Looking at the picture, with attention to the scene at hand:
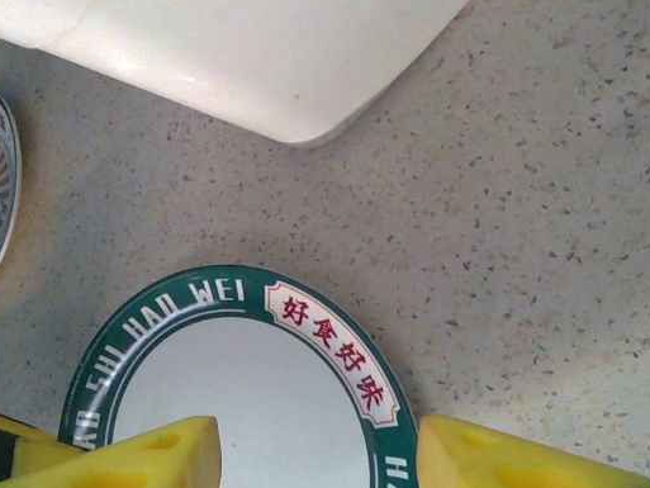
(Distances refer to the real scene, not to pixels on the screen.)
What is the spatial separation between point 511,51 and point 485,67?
0.011m

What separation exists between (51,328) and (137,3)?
28.0 centimetres

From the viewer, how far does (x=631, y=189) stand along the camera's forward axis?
0.169 m

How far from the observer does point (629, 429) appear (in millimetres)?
160

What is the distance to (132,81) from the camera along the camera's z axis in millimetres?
150

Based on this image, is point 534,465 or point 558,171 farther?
point 558,171

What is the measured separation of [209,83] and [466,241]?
111 millimetres

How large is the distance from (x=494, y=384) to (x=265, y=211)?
0.132 meters

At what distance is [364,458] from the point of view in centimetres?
20.4

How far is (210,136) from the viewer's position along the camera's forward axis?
27.4cm

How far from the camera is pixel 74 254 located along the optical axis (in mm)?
328

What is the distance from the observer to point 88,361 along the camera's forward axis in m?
0.259

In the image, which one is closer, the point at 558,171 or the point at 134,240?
the point at 558,171

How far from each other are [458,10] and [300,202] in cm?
10.5

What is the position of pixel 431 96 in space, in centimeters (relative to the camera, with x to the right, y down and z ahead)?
(4.4, -6.1, 21.0)

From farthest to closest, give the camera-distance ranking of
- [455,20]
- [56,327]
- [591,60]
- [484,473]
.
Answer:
[56,327] > [455,20] > [591,60] > [484,473]

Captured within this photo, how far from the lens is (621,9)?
0.178 metres

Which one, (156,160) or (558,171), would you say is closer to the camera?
(558,171)

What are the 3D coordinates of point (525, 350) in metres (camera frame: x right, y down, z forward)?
(0.072, 0.038, 0.179)

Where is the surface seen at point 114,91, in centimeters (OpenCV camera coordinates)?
(-13.9, -10.1, 32.5)

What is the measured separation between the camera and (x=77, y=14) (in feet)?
0.377

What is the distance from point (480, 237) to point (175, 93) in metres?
0.122

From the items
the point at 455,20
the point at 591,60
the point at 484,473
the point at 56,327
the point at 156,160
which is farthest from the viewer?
the point at 56,327
